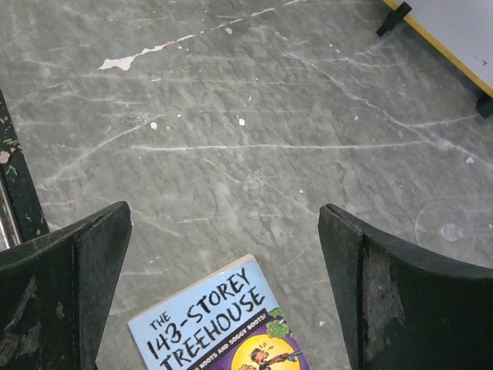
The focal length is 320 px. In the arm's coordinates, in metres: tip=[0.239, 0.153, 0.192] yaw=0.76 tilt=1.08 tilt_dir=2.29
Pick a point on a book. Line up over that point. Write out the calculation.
Book: at (224, 324)
Going straight down, the gripper lands at: (219, 222)
Error right in the image ≈ 0.004 m
Error up in the image ≈ -0.093 m
Image right, in the arm's axes = (cos(yaw), sin(yaw)) = (cos(0.76), sin(0.76)) = (0.725, 0.689)
Image up, in the arm's axes = (-sin(yaw), cos(yaw)) = (-0.689, 0.725)
Move = error right × image right + error up × image up = 0.004 × (0.725, 0.689) + (-0.093) × (-0.689, 0.725) = (0.067, -0.065) m
Target = tip + move = (0.239, 0.153) + (0.067, -0.065) = (0.306, 0.088) m
Distance to move = √(0.067² + (-0.065)²) = 0.093 m
Lined up before moving (within 0.02 m)? 0.093 ≥ 0.02, so no
